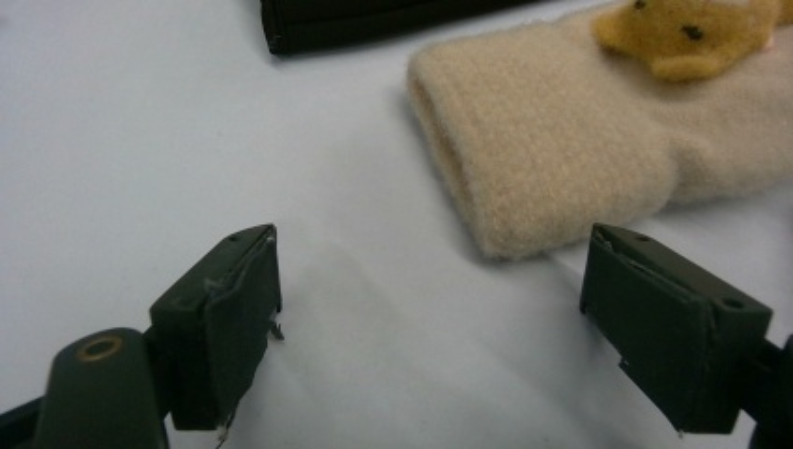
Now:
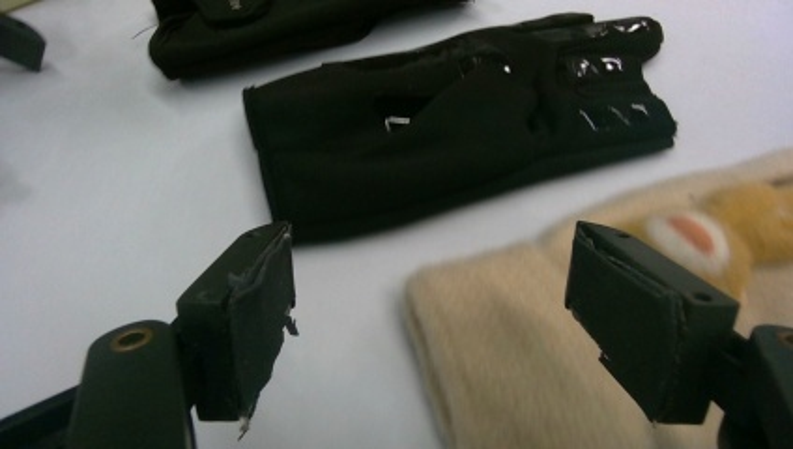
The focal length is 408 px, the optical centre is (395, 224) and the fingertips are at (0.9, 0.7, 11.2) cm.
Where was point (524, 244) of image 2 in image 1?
[536, 23]
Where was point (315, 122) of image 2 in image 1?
out of view
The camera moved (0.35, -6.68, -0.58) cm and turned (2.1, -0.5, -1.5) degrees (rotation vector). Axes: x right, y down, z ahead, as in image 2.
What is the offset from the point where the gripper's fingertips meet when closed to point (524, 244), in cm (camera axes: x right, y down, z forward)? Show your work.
Match in image 1: (536, 23)
Lens distortion: small
Without the rotation = (536, 23) rotated by (-2.1, 0.5, 1.5) degrees = (543, 44)
Shift in y = 44 - 244 = -200 px
Pixels from centre = 44 - 224 = -180 px
Depth = (focal length · move down - pixels from centre · move ahead) / shift = (408 · (-6.68) - (-180) · (-0.58)) / (-200) = (-2725.44 - 104.4) / (-200) = -2829.84 / (-200) = 14.1 cm
Right of the camera = (x - centre x) · depth / focal length = (524 - 395) · 14.1 / 408 = 4.5 cm
Down from the camera = (y - centre y) · depth / focal length = (244 - 224) · 14.1 / 408 = 0.7 cm
Offset = (right, down, depth) - fingertips = (4.5, 0.7, 14.1) - (0.9, 0.7, 11.2) = (3.6, 0.0, 2.9) cm
Is that point where the fingertips would close? no
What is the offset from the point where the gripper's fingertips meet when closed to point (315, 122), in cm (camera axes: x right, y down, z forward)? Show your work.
Match in image 1: out of view, so can't triangulate
Estimated depth ≈ 16.8 cm
Right of the camera = (x - centre x) · depth / focal length = (315 - 395) · 16.8 / 408 = -3.3 cm
Down from the camera = (y - centre y) · depth / focal length = (122 - 224) · 16.8 / 408 = -4.2 cm
Offset = (right, down, depth) - fingertips = (-3.3, -4.2, 16.8) - (0.9, 0.7, 11.2) = (-4.2, -4.9, 5.6) cm
Is that point where the fingertips would close? no
